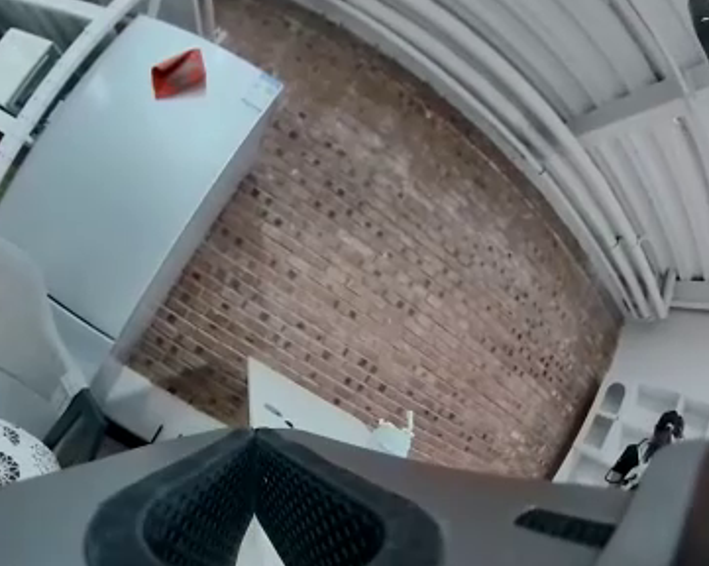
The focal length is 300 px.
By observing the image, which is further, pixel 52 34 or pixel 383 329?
pixel 383 329

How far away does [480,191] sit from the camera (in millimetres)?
1833

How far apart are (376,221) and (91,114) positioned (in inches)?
51.39

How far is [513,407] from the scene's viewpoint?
2.040 metres

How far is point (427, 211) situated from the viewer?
1.676 metres

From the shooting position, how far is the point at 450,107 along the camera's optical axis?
5.768 ft

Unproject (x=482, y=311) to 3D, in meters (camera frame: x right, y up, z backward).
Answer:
(0.774, -0.168, -1.854)

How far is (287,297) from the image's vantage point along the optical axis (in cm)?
138.3

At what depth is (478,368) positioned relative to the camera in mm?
1869

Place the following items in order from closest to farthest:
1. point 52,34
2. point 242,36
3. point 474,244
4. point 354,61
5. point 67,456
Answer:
1. point 67,456
2. point 52,34
3. point 242,36
4. point 354,61
5. point 474,244

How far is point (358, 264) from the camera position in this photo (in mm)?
1521

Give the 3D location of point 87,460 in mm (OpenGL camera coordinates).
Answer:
(-461, -346, -349)

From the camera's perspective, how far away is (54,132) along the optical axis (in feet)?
1.564

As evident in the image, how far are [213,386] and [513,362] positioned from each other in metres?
1.879

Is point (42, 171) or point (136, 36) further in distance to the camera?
point (136, 36)

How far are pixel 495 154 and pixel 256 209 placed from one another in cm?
157.9

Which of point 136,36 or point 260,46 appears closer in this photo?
point 136,36

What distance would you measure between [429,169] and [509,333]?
1.137 metres

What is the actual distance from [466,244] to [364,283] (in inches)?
27.19

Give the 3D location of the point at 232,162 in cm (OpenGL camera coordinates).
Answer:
(-32.6, 34.9, -75.4)

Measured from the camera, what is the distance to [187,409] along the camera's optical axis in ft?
3.906

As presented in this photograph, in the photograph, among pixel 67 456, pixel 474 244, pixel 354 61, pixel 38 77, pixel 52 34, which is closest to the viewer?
pixel 67 456

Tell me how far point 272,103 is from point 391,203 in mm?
945
